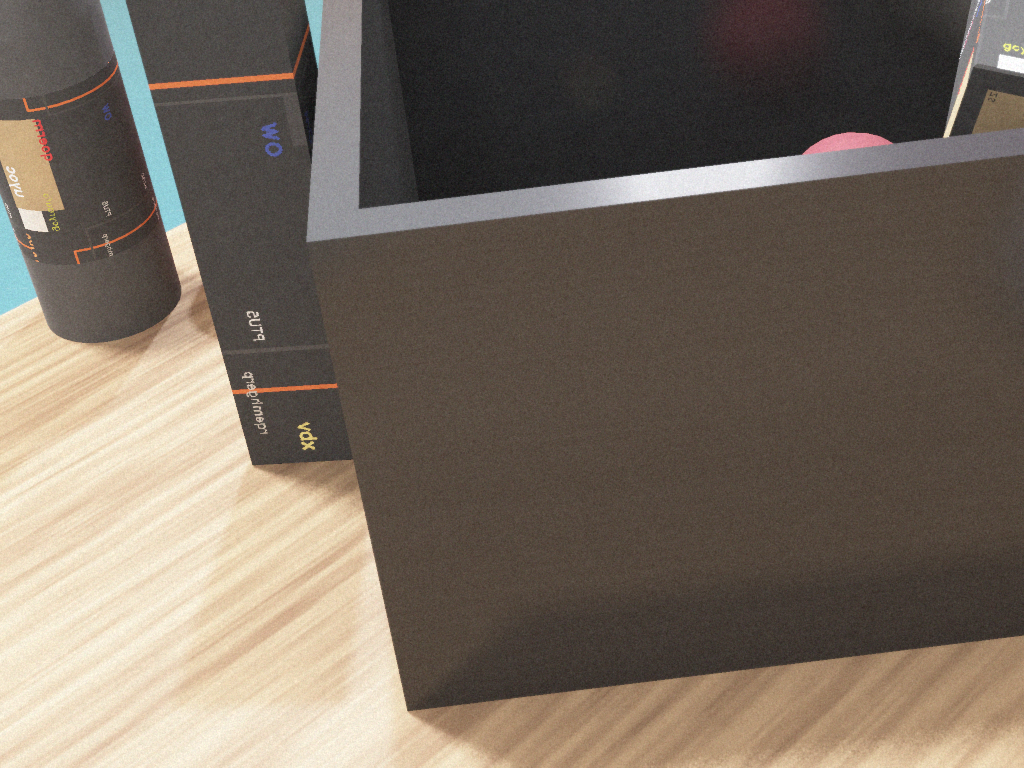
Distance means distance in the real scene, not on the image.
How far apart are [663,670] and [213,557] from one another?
0.166 metres

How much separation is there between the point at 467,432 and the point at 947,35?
36.6cm

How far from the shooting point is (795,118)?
0.653 metres

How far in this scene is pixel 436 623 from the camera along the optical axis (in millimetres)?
420

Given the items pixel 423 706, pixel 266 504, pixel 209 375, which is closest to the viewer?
pixel 423 706

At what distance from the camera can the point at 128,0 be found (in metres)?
0.429

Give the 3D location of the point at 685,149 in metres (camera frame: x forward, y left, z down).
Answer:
(0.658, -0.079, -0.107)

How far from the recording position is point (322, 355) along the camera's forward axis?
509 millimetres

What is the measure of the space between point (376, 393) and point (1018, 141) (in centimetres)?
16.8

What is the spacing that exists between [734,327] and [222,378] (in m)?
0.285

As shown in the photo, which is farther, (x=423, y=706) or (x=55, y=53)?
(x=55, y=53)

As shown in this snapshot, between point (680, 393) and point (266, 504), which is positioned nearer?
point (680, 393)

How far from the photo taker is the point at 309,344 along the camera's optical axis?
506 mm

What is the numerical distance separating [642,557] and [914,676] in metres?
0.096

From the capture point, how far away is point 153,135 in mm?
2844

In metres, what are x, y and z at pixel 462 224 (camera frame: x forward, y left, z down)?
(0.339, 0.012, -0.037)

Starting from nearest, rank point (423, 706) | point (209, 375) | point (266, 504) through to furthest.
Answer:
point (423, 706) < point (266, 504) < point (209, 375)

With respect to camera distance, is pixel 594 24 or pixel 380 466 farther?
pixel 594 24

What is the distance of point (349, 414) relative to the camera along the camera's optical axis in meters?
0.371

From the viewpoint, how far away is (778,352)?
14.53 inches

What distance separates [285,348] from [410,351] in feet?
0.517

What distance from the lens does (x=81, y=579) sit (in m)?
0.503

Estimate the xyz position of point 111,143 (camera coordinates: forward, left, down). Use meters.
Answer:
(0.574, 0.159, -0.096)
